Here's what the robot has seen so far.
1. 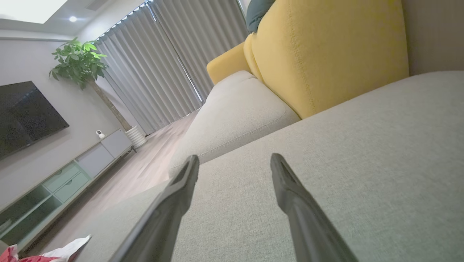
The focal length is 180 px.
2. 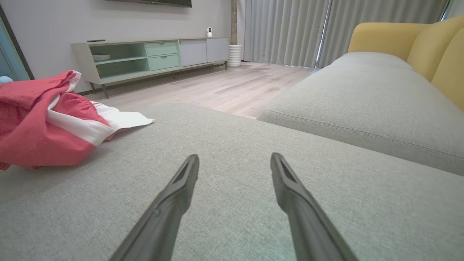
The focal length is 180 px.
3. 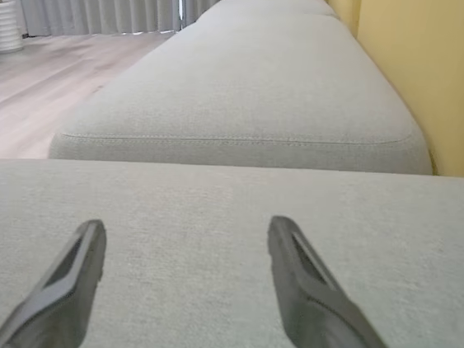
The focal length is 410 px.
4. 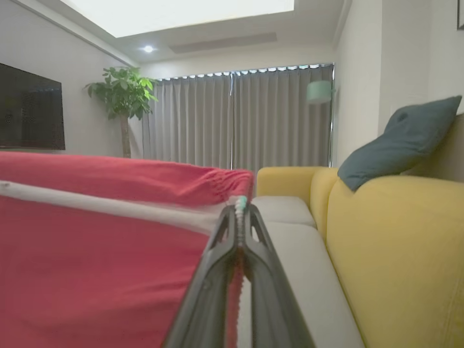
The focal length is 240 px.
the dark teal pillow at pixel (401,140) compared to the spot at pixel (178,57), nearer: the dark teal pillow at pixel (401,140)
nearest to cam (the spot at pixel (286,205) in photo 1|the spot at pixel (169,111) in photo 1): the spot at pixel (286,205) in photo 1
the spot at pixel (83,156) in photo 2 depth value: 23.1 cm
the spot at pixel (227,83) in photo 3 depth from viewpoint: 66.3 cm
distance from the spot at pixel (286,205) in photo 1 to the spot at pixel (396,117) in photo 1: 31.4 cm
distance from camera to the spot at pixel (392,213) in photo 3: 30.1 cm
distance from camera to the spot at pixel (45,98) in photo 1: 228.1 cm
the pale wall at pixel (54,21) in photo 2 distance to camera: 149.4 cm
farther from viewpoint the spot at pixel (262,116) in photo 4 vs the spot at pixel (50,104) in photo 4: the spot at pixel (262,116) in photo 4
